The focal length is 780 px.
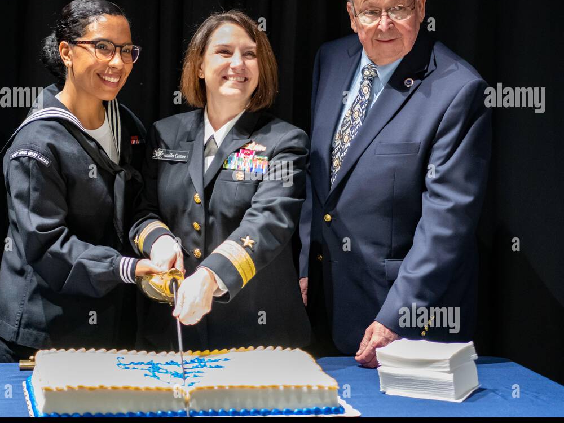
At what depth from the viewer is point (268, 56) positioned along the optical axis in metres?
2.85

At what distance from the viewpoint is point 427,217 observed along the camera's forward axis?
2717 mm

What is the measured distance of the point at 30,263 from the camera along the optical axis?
8.72 ft

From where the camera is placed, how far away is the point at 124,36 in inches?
112

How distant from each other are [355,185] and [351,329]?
541 millimetres

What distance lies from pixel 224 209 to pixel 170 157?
29cm

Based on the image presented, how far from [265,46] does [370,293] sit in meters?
0.99

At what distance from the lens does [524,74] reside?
348 cm

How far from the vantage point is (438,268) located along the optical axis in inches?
105

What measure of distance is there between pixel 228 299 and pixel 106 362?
0.51 m

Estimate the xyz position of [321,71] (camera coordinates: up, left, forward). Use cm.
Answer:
(58, -16, 324)

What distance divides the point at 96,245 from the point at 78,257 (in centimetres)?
21

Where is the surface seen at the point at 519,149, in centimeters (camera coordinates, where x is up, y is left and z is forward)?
(28, -106, 352)

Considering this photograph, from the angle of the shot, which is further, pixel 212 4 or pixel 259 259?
pixel 212 4

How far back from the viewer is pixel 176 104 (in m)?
3.48

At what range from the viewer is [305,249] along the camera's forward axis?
10.3 ft

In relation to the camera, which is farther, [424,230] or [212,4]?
[212,4]

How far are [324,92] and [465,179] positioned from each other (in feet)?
2.37

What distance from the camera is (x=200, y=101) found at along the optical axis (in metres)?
2.96

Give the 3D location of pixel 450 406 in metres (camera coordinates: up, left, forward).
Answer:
(-0.50, -0.43, 2.02)
